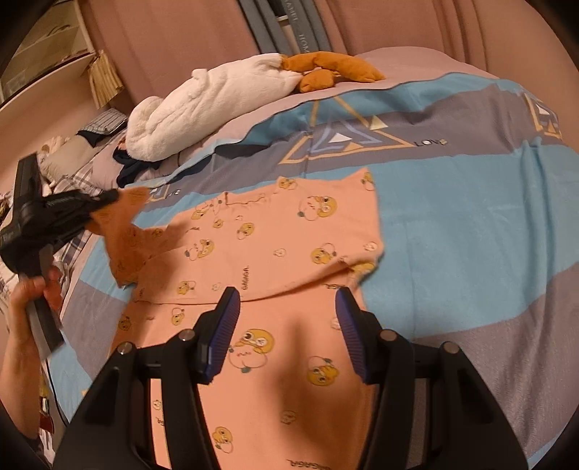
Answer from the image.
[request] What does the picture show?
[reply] A black gripper reaches over an orange patterned garment spread on a bed, with a second gripper held by a hand at the left.
[request] Depth to the surface at (175, 139), please. Measure in cm. No need to be exact.
[reply] about 49 cm
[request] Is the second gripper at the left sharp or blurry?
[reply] Somewhat blurry
[request] Which is at a greater distance from the camera, the surface at (354, 337) or the spot at (210, 108)?
[reply] the spot at (210, 108)
[request] which is nearer, the surface at (452, 210) or the surface at (402, 290)
[reply] the surface at (402, 290)
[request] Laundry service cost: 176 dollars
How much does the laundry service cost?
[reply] 176 dollars
[request] Let me know the depth of the sleeve at (126, 235). Measure in cm. No need to be exact.
[reply] about 28 cm
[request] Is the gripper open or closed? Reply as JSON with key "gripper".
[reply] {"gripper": "open"}
